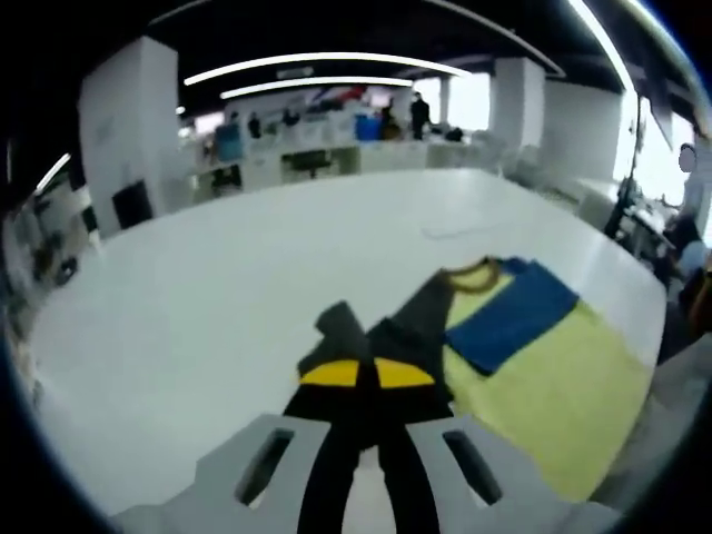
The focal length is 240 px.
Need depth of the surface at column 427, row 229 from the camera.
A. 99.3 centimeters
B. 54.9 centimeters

B

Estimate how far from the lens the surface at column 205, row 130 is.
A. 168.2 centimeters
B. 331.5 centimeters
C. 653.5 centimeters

B

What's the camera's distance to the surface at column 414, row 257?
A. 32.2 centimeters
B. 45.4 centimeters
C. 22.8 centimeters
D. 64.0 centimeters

B

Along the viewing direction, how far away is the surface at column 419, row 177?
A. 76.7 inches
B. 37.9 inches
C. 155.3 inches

B

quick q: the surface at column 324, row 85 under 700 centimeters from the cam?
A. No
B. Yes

B

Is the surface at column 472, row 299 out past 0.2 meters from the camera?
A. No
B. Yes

B

